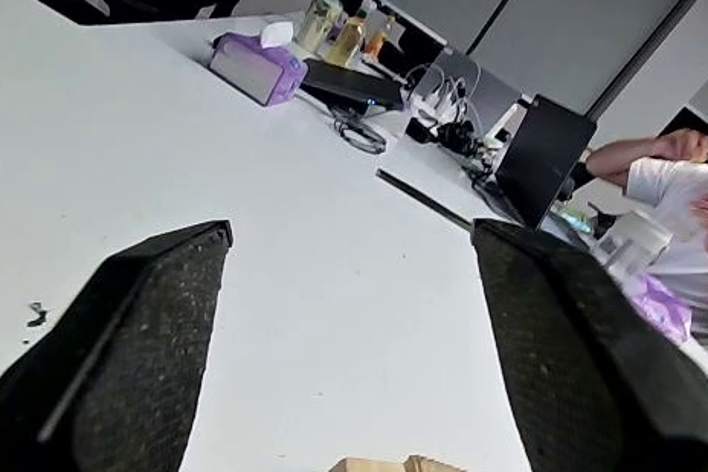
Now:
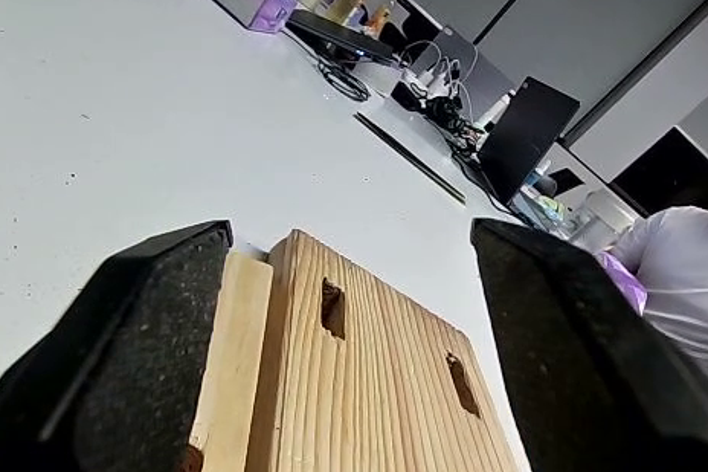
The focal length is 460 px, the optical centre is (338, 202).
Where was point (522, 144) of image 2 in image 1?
[542, 167]
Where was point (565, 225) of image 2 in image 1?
[599, 250]
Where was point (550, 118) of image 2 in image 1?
[565, 140]
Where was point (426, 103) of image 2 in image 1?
[438, 130]
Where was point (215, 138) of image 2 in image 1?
[267, 267]
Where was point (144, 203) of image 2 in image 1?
[225, 387]
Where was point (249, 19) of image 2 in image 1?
[265, 97]
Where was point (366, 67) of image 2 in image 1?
[377, 111]
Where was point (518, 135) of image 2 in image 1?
[535, 156]
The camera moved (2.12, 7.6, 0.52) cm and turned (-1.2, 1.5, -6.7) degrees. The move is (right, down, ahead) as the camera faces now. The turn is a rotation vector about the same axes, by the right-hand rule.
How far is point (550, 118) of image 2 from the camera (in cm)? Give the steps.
Match in image 1: (565, 140)
Lens distortion: small
Corrected for the turn = (565, 140) rotated by (1.2, -1.5, 6.7) degrees = (557, 157)
Disparity in y = 157 - 118 = 39 px
Pixels from centre = 157 - 202 = -45 px
Depth = (focal length × move down - pixels from centre × move ahead) / disparity = (460 × 7.6 - (-45) × 0.52) / 39 = (3496 - (-23.4)) / 39 = 3519.4 / 39 = 90.2 cm
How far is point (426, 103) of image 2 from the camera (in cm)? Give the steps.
Match in image 1: (438, 130)
Lens distortion: small
Corrected for the turn = (438, 130) rotated by (1.2, -1.5, 6.7) degrees = (434, 132)
Disparity in y = 132 - 103 = 29 px
Pixels from centre = 132 - 202 = -70 px
Depth = (focal length × move down - pixels from centre × move ahead) / disparity = (460 × 7.6 - (-70) × 0.52) / 29 = (3496 - (-36.4)) / 29 = 3532.4 / 29 = 121.8 cm
